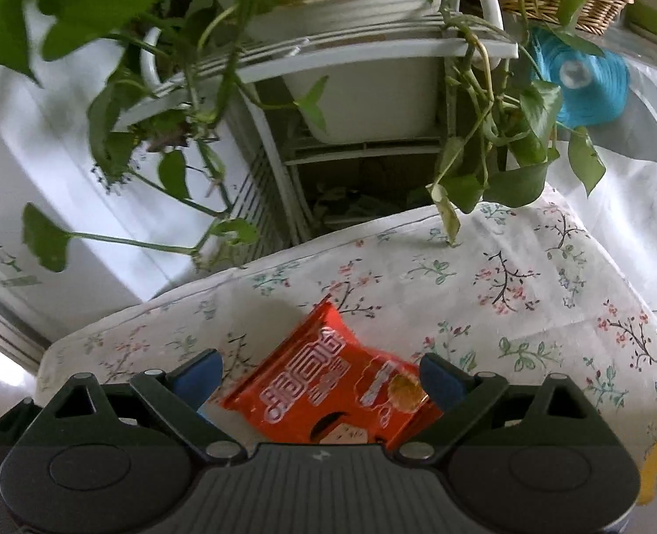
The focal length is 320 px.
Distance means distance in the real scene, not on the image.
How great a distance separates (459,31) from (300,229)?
1.359 feet

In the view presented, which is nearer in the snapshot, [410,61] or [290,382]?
[290,382]

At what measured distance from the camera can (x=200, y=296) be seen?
0.260 metres

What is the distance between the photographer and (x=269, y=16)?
0.472 ft

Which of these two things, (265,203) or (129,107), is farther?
(265,203)

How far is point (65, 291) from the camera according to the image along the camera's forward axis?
267mm

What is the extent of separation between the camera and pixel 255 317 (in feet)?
0.760

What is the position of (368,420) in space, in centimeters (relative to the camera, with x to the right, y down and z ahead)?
(1.9, 7.1, 14.0)

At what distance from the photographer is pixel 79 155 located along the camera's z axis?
0.184 m

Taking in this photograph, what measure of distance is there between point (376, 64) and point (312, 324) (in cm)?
30.9

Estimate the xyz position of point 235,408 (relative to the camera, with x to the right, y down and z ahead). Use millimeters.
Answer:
(-51, 78, 163)

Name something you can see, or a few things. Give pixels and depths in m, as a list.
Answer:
- glossy orange snack packet (335, 391): 0.153 m

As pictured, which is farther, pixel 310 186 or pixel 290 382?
pixel 310 186

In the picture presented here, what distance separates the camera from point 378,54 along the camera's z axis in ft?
0.410

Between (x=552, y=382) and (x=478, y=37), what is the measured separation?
0.475ft

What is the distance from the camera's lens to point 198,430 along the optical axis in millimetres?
61

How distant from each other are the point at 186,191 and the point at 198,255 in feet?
0.520

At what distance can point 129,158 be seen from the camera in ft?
0.748
